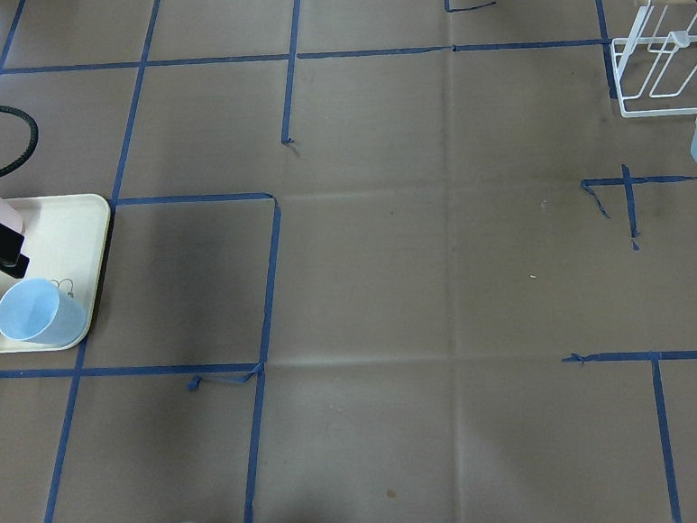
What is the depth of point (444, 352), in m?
0.793
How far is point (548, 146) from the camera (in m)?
0.906
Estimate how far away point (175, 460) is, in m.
0.756
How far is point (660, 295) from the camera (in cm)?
80.6
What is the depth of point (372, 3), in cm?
103.1
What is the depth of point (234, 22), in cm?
103.5
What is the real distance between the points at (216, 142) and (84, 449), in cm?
43.7
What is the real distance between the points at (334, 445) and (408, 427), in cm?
9.0
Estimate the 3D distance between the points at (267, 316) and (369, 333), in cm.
14.0
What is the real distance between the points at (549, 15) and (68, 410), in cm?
87.3
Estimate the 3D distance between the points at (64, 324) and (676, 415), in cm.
75.0
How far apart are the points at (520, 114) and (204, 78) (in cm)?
49.6
